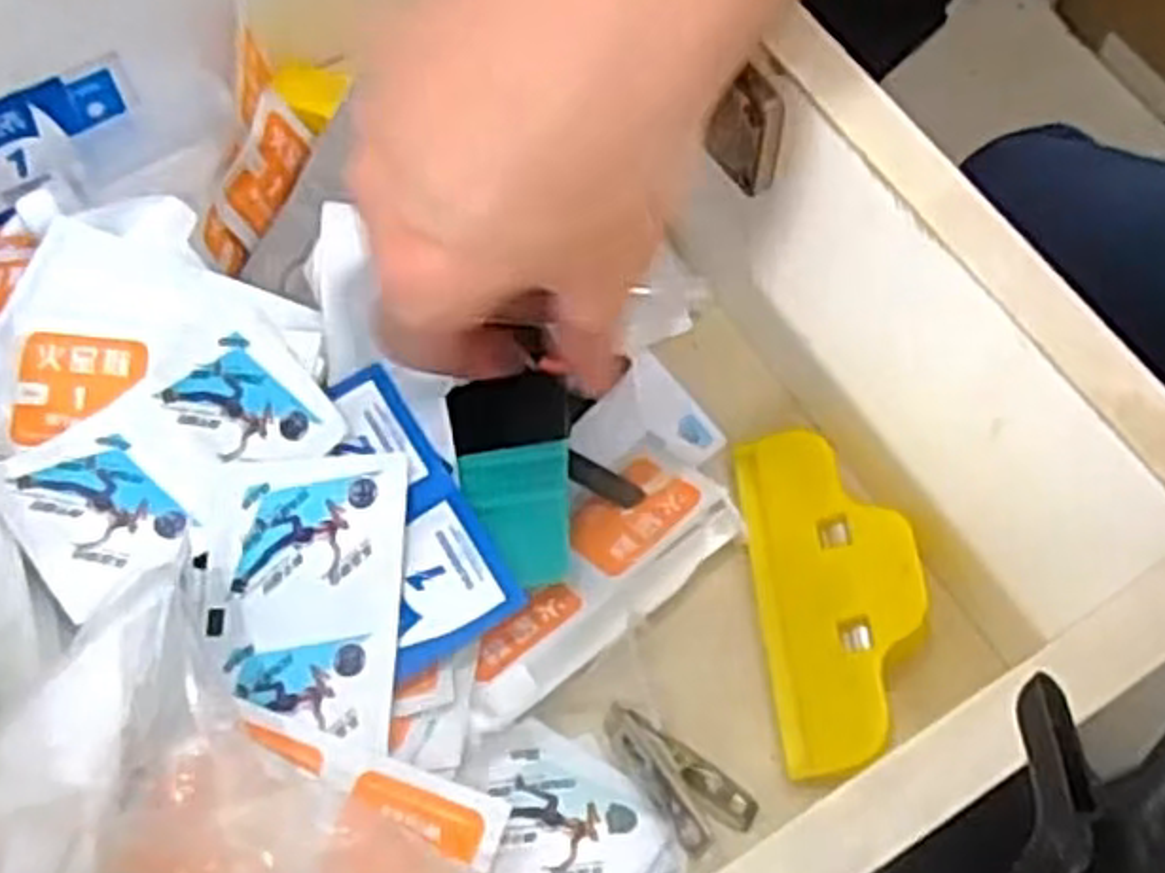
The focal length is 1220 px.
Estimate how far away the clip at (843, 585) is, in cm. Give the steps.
Endpoints: (788, 429), (849, 778)
True size ≈ 10.1 cm
Apparent size = √((849 - 788)² + (778 - 429)²) = 354 px
Distance from the camera = focal length · true size / apparent size = 1220 · 10.1 / 354 = 34.8 cm
